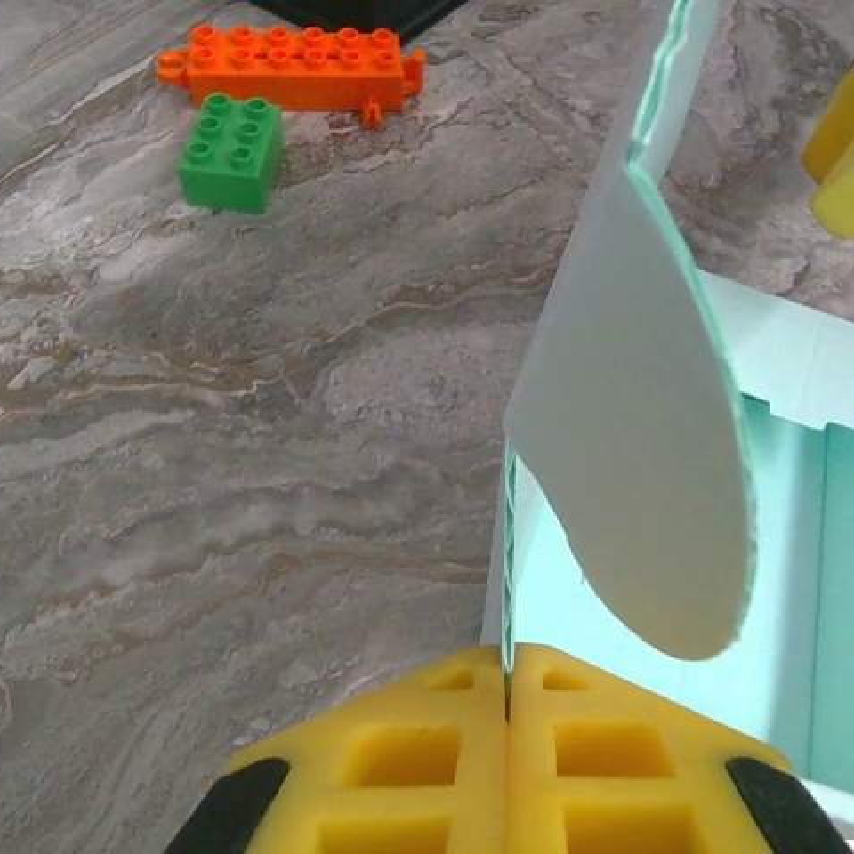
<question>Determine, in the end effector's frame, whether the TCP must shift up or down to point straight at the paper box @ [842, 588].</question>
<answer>Down</answer>
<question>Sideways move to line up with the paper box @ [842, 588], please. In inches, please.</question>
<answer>4.3 in to the right</answer>
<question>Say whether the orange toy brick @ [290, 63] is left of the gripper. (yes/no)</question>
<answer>Yes</answer>
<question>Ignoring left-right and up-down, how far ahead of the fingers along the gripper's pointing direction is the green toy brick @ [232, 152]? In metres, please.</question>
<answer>0.228 m</answer>
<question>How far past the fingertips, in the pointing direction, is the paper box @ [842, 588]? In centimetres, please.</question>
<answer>11.0 cm</answer>
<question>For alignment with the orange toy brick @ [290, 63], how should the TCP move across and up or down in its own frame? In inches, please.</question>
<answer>3.9 in to the left and 3.4 in up</answer>
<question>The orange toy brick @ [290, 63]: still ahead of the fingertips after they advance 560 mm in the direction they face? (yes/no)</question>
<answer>No</answer>
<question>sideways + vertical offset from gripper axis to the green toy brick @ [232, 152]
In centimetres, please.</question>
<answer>10.9 cm to the left and 5.2 cm up</answer>
